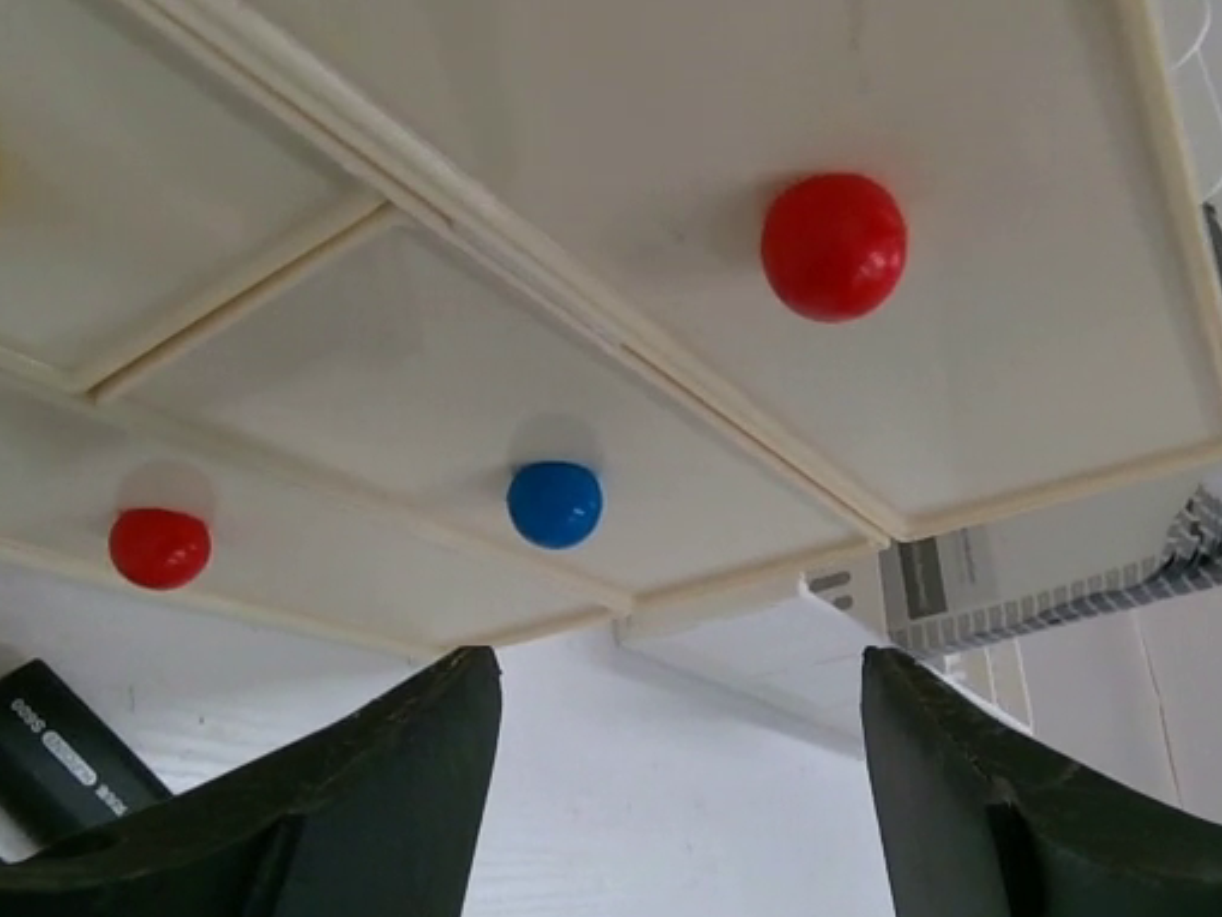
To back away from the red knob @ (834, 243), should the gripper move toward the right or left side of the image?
Left
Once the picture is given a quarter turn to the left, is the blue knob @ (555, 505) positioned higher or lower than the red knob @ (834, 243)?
Lower
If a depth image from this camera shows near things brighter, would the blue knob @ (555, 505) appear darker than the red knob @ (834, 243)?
Yes
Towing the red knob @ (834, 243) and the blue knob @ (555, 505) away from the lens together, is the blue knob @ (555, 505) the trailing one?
No
